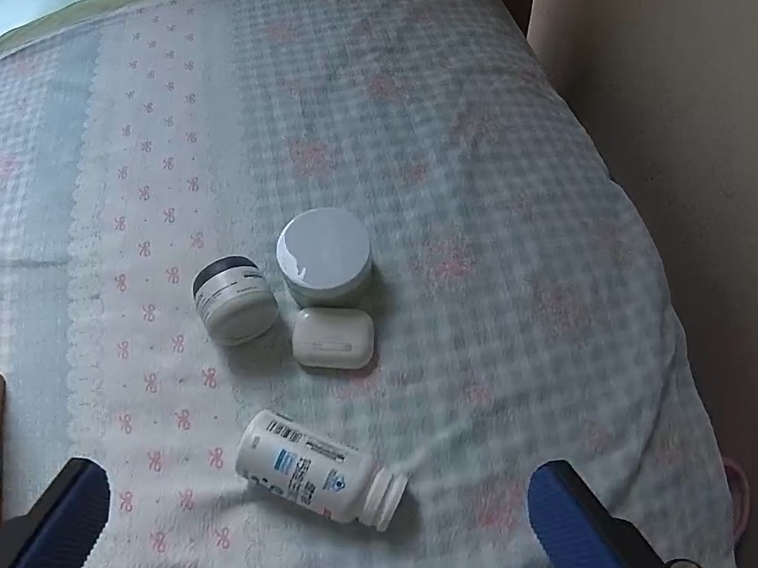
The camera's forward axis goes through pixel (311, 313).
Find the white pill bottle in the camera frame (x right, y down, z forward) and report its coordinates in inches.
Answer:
(0.1, 3.5, 11.6)
